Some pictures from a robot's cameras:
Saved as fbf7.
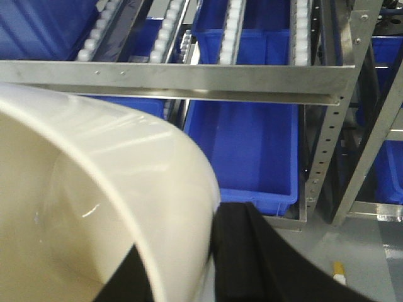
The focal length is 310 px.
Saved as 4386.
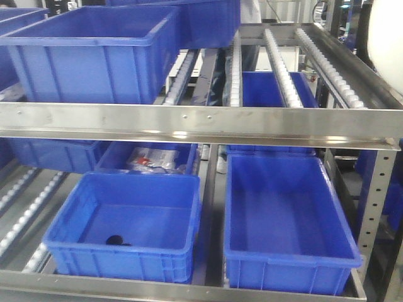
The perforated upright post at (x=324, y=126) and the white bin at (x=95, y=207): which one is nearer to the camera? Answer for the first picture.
Going with the white bin.
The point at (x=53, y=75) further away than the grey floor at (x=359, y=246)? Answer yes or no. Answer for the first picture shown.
no
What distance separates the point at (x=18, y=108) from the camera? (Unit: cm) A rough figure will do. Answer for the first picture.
The camera is 8 centimetres from the point at (x=18, y=108).
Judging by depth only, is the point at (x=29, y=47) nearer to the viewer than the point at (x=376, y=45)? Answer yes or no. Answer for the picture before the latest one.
yes
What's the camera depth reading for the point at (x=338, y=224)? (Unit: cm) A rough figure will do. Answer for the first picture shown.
Roughly 107 centimetres from the viewpoint.
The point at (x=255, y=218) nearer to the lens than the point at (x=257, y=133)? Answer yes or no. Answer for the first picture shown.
yes
